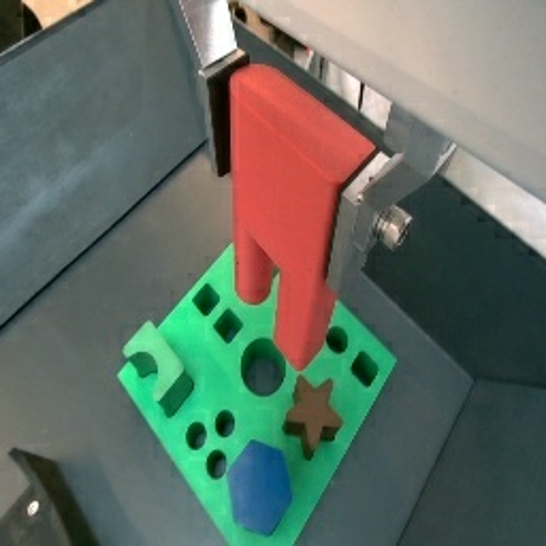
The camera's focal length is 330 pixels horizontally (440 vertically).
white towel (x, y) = not in the image
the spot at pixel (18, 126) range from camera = 18in
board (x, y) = (182, 384)
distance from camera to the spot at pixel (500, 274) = 14in
